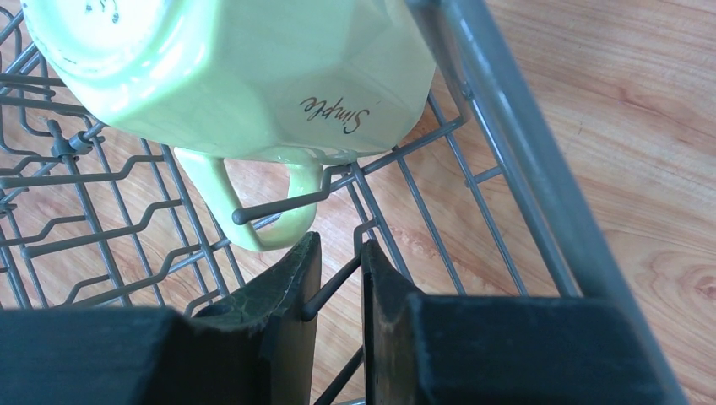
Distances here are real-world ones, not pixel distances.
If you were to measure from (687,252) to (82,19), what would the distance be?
0.233 metres

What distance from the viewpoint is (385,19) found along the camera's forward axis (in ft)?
0.302

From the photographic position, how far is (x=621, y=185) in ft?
0.555

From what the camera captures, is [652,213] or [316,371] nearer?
[652,213]

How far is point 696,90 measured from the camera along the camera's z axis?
15.6cm

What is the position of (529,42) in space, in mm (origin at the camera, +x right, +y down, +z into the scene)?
(87, -78, 178)

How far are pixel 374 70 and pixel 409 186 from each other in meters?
0.112

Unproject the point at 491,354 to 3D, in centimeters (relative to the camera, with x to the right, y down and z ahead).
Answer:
(1.2, 1.3, 3.1)

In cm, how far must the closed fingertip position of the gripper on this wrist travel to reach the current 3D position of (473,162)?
9.1

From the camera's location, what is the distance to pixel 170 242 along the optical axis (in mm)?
283

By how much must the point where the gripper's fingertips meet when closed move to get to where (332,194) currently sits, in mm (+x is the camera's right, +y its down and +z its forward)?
(-8, -22, 77)

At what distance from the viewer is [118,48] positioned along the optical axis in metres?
0.072

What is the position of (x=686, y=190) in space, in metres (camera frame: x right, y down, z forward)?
(0.149, -0.005, 0.160)

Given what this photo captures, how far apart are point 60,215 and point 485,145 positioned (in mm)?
372

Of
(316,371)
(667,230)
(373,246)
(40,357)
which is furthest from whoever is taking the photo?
(316,371)

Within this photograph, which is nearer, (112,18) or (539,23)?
(112,18)

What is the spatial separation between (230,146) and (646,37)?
18.6 cm

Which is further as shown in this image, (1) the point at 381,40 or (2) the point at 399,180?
(2) the point at 399,180

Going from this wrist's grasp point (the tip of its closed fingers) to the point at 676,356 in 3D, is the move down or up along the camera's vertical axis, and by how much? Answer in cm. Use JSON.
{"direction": "down", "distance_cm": 5.5}

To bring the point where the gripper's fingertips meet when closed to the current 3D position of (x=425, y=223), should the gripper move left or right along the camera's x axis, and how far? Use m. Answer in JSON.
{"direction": "right", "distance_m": 0.046}

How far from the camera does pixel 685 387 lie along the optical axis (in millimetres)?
167

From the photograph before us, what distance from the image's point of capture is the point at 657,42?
0.159 metres

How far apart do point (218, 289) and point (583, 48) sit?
261 millimetres

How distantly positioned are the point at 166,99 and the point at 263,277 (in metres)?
0.050

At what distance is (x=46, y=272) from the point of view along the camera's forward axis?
350 mm

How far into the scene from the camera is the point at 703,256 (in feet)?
0.526

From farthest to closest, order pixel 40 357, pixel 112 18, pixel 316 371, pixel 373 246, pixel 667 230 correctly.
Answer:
pixel 316 371 > pixel 667 230 > pixel 373 246 > pixel 112 18 > pixel 40 357
